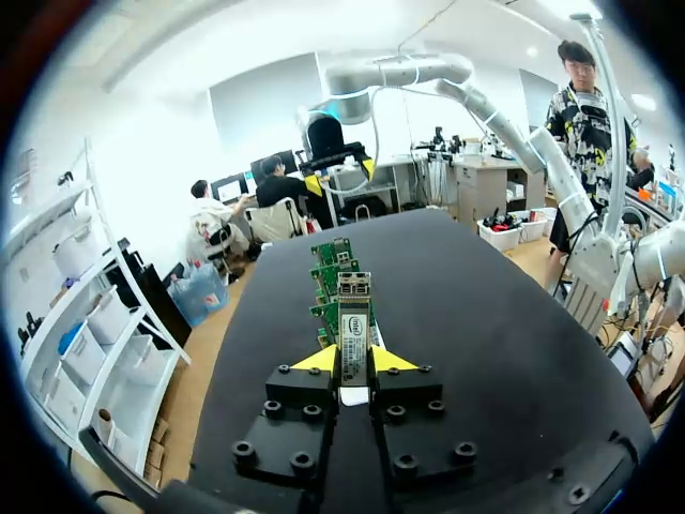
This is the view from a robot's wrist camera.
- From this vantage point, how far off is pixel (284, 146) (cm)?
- 270.3 centimeters
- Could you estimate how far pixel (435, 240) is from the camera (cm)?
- 60.7 centimeters
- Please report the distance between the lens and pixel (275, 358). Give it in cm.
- 35.5 centimeters
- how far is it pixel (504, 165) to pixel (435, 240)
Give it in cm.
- 186.4 centimeters
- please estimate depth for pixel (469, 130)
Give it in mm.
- 2674 millimeters
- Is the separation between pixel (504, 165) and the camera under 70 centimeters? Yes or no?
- No
